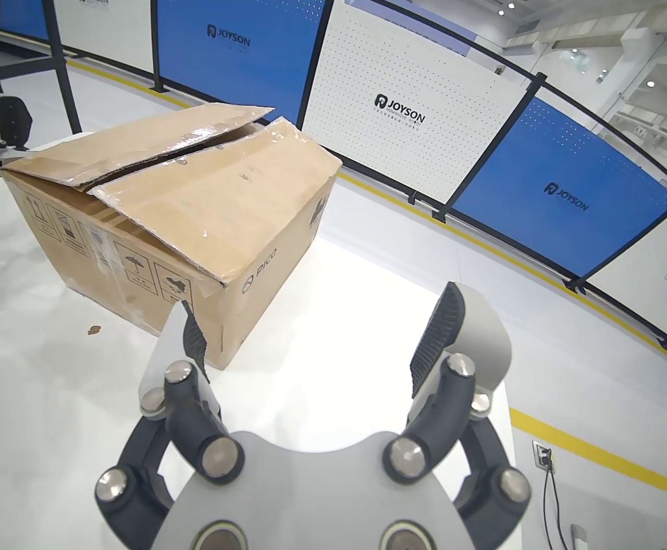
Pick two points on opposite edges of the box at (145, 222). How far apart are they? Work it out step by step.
Actual size ≈ 30.4 cm
Endpoints: (92, 299), (226, 105)
Size in the image = sqrt((226 - 92)^2 + (299 - 105)^2) = 236 px
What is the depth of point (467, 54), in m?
1.620
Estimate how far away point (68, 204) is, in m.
0.192
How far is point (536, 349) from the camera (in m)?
1.556
